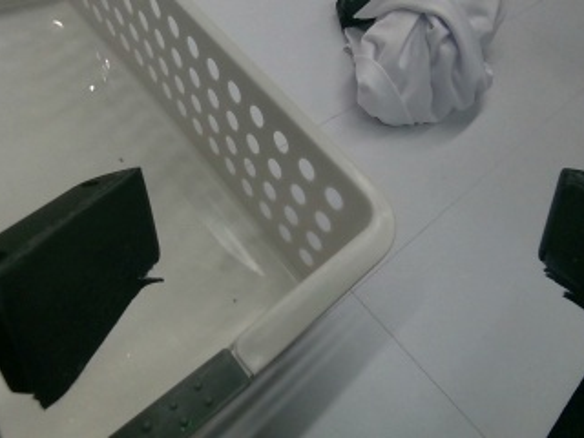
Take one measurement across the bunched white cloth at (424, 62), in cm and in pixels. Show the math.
True size: about 8.2 cm
Opposite edges: (353, 62), (486, 62)
Apparent size = 486 - 353 = 133 px
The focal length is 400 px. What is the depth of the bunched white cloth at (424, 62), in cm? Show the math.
Distance from the camera = focal length * true size / apparent size = 400 * 8.2 / 133 = 24.7 cm
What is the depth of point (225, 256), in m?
0.20
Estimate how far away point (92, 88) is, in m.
0.23
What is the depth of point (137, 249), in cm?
8.2
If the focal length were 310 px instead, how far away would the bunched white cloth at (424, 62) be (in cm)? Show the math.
Distance from the camera = focal length * true size / apparent size = 310 * 8.2 / 133 = 19.1 cm
